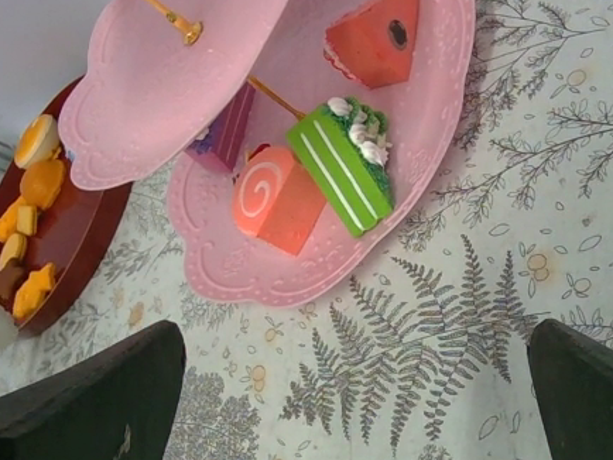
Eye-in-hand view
Is the gripper going to be short of the purple pastry located at (213, 150) even after moving 0.36 meters in the direction it points?
A) Yes B) No

B)

Find the left/right offset of the purple pastry located at (213, 150) relative to the tips of the gripper.
A) 0.102 meters to the right B) 0.102 meters to the left

B)

